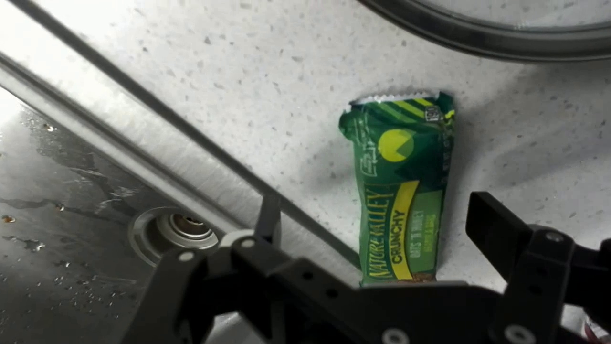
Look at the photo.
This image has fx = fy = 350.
The point at (408, 49) is how far from the camera, in millimeters? Answer: About 143 mm.
The green Nature Valley bar at (401, 163) is how far from the camera, in millimeters? Answer: About 145 mm.
The point at (308, 142) is how far from the camera, in millimeters? Answer: About 170 mm.
The point at (481, 67) is how far from the camera, in millimeters? Answer: About 146 mm.
The point at (46, 41) is how far from the camera, in millimeters? Answer: About 146 mm.
The point at (34, 26) is how far from the camera, in millimeters? Answer: About 143 mm.
From where this photo was taken, how far away is the point at (79, 37), in millimeters? Answer: I'd estimate 145 mm.
Along the viewing direction, how far away is the point at (499, 81), in millimeters? Answer: That's 150 mm.
